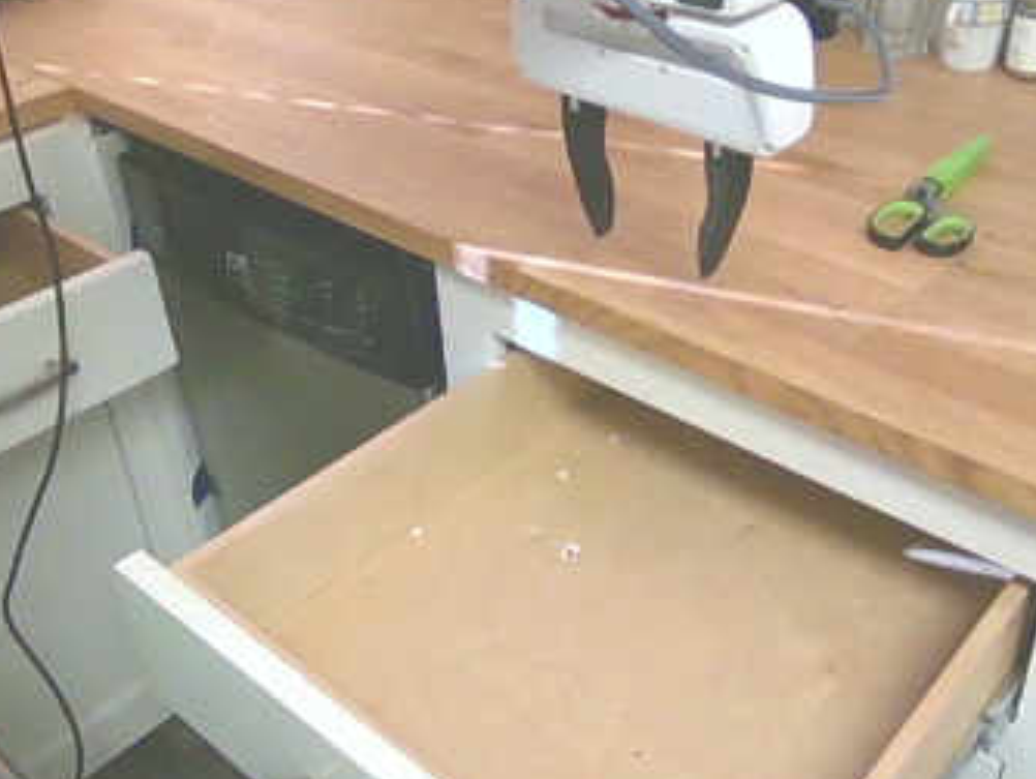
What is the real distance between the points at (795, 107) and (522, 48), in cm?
18.7
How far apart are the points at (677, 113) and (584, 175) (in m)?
0.10
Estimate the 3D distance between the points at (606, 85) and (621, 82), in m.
0.01
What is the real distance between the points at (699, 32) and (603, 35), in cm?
7.8
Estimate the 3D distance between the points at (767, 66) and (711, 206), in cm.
10.8
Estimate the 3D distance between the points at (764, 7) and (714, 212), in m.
0.13
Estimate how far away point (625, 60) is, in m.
0.68
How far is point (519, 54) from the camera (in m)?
0.74
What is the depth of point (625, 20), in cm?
65.1
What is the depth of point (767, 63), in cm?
61.1
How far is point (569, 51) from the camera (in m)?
0.71
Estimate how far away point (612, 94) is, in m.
0.70
